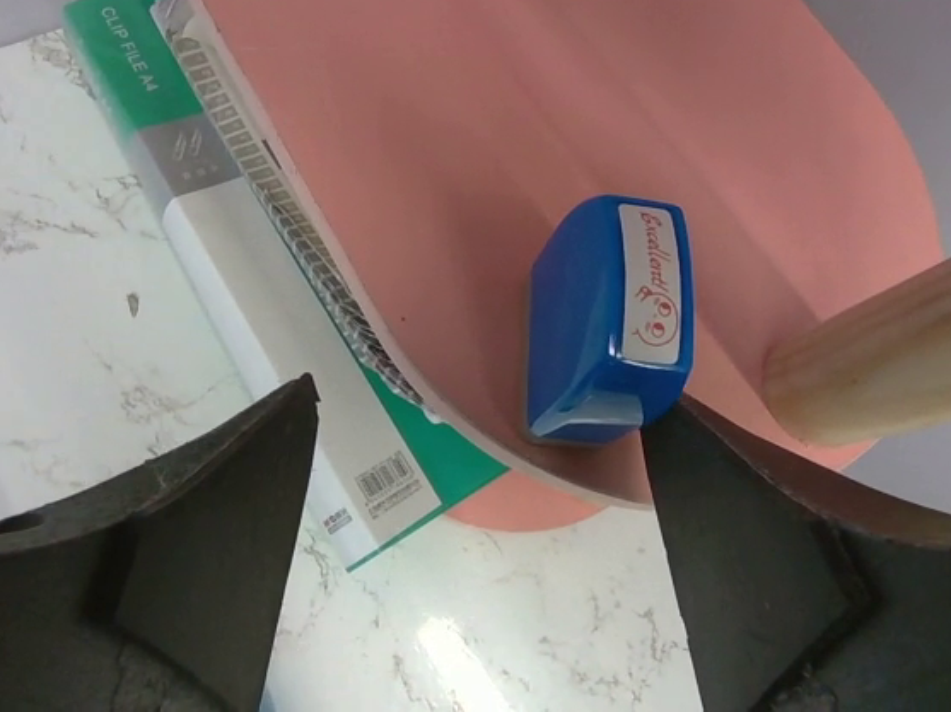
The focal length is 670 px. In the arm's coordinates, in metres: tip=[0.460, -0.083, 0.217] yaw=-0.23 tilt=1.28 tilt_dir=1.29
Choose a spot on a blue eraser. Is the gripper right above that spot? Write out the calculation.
Blue eraser: pixel (612, 277)
Where the gripper would land: (473, 401)
Error right in the picture ≈ 0.016 m
Error up in the picture ≈ 0.009 m
Picture right, in the arm's axes = (cos(yaw), sin(yaw)) = (cos(-0.23), sin(-0.23)) = (0.974, -0.228)
Picture up, in the arm's axes = (-sin(yaw), cos(yaw)) = (0.228, 0.974)
Move = error right × picture right + error up × picture up = 0.016 × (0.974, -0.228) + 0.009 × (0.228, 0.974) = (0.018, 0.005) m
Goal = tip + move = (0.460, -0.083) + (0.018, 0.005) = (0.478, -0.078) m
Length of the move = √(0.018² + 0.005²) = 0.019 m
Lined up (within 0.02 m)? 0.019 < 0.02, so yes
